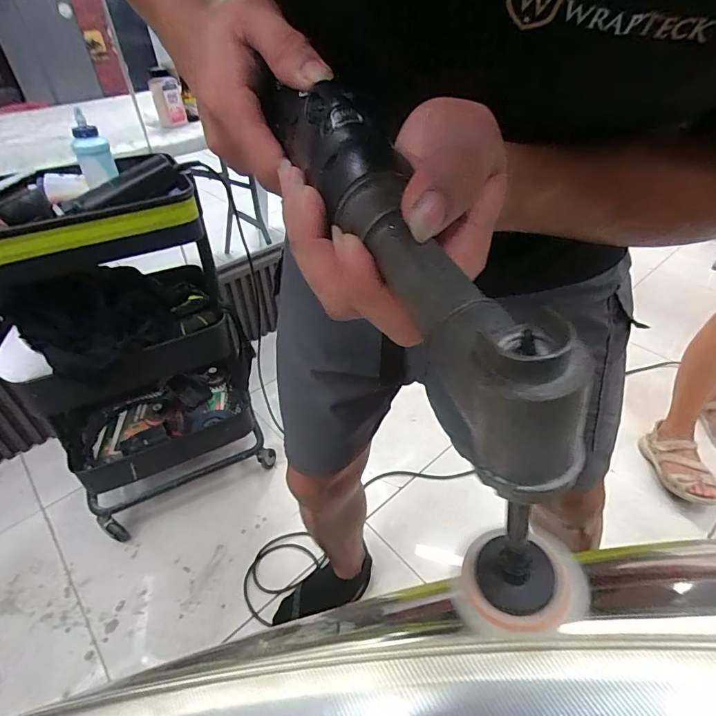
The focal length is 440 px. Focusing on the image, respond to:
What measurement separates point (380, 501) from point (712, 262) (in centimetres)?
206.2

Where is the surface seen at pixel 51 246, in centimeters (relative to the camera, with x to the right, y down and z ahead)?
(-47.1, -17.1, 67.3)

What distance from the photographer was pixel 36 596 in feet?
3.316

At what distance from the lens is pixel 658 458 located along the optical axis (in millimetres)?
1176

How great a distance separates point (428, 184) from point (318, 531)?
0.727m

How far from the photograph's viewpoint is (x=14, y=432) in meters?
1.270

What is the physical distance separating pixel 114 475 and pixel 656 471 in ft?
4.511

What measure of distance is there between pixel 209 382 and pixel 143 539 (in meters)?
0.426

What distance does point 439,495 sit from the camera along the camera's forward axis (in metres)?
1.169

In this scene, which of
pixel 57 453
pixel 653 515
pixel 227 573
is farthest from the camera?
pixel 57 453

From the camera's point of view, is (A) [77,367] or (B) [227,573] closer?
(A) [77,367]

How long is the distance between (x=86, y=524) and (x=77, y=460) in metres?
0.173

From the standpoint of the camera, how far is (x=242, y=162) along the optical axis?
0.247m

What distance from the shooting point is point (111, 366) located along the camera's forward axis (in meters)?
0.783

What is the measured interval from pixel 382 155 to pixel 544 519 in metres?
0.714

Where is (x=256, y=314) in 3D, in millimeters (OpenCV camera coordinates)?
(-360, -155, 1546)

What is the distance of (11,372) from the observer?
0.774 meters

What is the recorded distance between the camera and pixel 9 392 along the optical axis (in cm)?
125.8

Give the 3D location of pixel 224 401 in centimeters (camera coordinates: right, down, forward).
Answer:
(-37.6, 12.1, 123.1)

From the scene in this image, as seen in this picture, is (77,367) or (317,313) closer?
(317,313)

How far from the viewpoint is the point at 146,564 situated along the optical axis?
1.049 meters

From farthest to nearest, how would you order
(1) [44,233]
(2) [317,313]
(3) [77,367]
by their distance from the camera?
(3) [77,367], (1) [44,233], (2) [317,313]

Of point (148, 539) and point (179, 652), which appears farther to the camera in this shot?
point (148, 539)
